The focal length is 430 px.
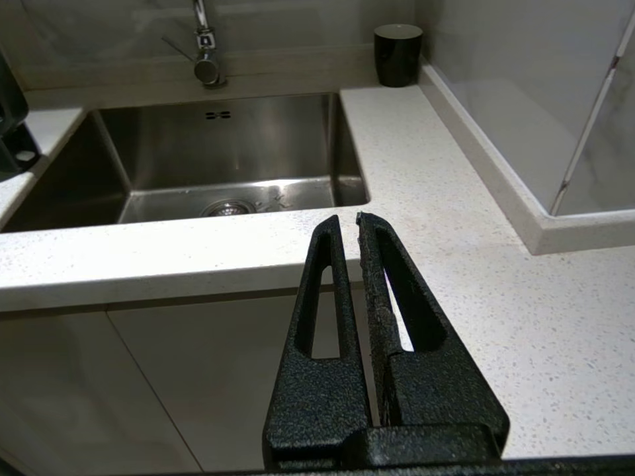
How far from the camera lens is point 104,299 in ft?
1.664

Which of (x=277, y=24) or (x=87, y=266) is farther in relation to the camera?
(x=277, y=24)

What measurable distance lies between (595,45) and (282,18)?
2.137 feet

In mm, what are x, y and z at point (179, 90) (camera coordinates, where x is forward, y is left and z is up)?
(886, 286, 306)

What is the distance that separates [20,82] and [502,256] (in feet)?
3.307

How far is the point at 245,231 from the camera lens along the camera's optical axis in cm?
53.9

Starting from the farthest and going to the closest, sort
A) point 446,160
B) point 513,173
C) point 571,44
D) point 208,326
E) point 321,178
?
1. point 321,178
2. point 446,160
3. point 208,326
4. point 513,173
5. point 571,44

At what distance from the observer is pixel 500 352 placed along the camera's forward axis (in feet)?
1.305

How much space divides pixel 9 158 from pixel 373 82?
25.46 inches

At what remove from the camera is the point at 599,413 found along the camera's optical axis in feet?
1.150

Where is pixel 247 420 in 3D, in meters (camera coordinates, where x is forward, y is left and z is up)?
(0.782, 0.129, -0.337)

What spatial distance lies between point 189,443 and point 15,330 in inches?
16.47

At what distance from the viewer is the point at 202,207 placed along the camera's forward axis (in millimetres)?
945

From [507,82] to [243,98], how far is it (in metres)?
0.518

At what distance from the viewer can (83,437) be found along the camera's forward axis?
77.7 centimetres

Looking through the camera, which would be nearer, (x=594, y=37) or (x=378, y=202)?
(x=594, y=37)

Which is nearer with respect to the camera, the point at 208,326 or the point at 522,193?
the point at 522,193

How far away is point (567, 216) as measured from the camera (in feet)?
1.550

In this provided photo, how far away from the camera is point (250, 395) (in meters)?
0.721

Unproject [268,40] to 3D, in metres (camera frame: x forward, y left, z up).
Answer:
(0.898, 0.102, 0.416)

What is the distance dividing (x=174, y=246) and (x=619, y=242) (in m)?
0.529

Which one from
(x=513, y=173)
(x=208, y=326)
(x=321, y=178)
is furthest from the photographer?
(x=321, y=178)

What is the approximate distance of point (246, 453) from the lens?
0.888 metres
